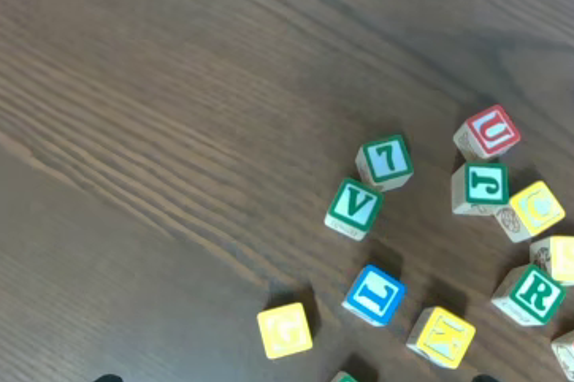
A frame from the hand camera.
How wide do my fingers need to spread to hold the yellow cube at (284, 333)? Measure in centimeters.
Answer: 2.9 cm
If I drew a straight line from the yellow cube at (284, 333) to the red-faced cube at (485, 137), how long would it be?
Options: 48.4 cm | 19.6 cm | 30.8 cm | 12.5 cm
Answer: 19.6 cm
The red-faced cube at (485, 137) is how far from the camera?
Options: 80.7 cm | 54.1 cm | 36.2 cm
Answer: 36.2 cm
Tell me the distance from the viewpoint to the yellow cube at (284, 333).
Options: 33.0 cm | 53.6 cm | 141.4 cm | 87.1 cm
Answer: 33.0 cm
